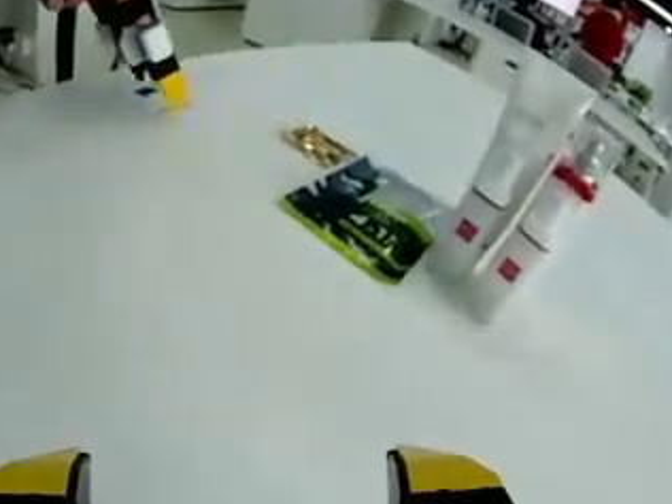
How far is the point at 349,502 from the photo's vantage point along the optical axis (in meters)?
0.206

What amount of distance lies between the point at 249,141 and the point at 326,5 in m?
2.626

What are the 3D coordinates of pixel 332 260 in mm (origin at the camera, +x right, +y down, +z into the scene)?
(-2, 6, 342)

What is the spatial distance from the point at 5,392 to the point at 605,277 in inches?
25.32

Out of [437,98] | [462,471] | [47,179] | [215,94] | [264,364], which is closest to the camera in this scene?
[462,471]

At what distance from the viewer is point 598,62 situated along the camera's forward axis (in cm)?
310.8

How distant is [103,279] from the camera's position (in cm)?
24.5

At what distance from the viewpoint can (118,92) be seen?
0.418 m

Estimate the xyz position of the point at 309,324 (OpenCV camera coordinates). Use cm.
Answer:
(-1.6, 4.6, 28.5)

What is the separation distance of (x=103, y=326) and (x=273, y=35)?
301.7 centimetres

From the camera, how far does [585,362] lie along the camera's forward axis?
14.82 inches

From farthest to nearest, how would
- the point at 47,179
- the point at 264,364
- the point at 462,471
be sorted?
1. the point at 47,179
2. the point at 264,364
3. the point at 462,471

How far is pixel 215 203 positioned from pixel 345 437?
202 millimetres

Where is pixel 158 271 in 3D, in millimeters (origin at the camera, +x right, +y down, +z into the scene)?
(-111, 12, 268)

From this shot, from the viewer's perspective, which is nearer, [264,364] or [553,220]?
[264,364]

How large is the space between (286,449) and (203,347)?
0.245 ft

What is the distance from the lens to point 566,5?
12.563ft

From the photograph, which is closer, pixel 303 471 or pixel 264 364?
pixel 303 471

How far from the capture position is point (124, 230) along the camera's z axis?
0.926 feet

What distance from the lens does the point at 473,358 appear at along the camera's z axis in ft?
1.051

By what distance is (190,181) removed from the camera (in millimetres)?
347

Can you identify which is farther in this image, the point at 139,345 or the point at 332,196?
the point at 332,196

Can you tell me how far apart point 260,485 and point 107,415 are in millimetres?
83
